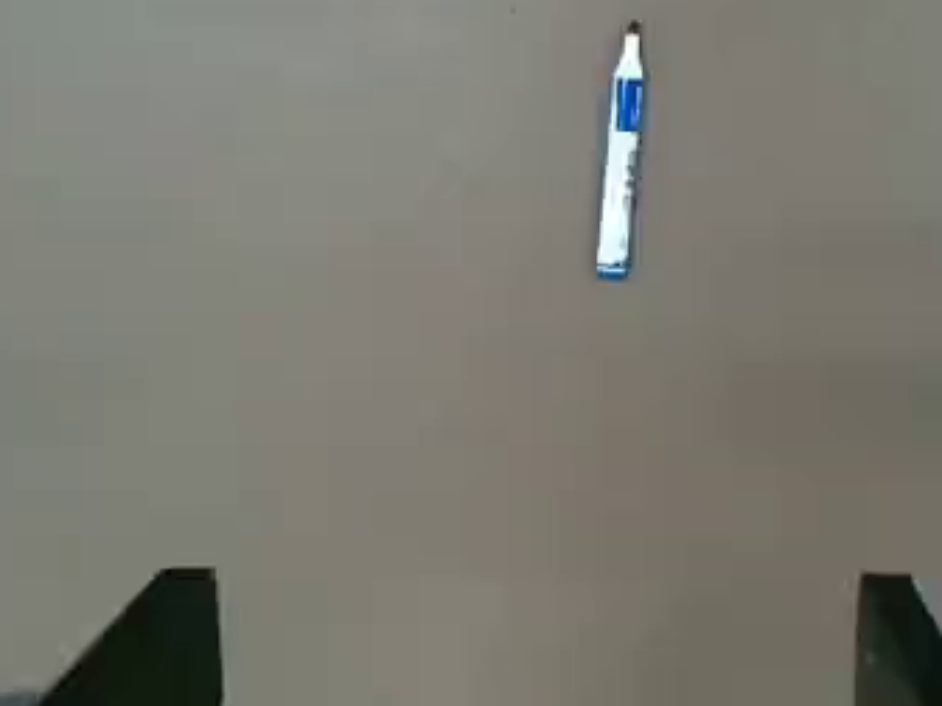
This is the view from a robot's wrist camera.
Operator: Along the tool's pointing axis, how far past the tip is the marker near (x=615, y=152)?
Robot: Looks like 434 millimeters.
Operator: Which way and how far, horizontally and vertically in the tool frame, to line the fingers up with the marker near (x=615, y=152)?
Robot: You'd move 8 millimeters right and 41 millimeters up.
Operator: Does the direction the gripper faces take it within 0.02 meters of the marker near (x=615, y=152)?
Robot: no
